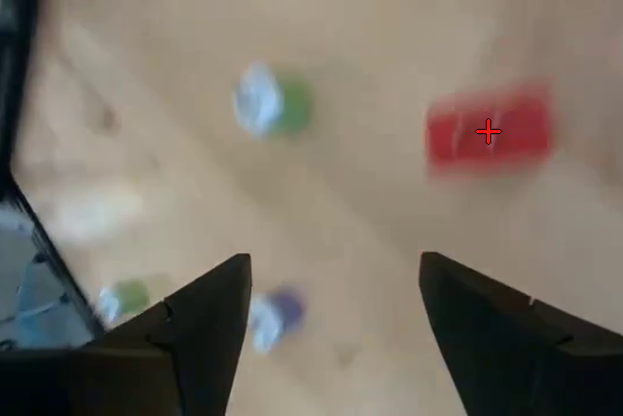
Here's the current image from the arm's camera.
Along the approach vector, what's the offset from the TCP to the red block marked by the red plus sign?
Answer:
About 0.052 m.
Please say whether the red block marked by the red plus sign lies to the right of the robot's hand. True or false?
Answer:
True.
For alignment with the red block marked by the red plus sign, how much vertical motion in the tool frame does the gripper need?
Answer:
Up by 0.032 m.
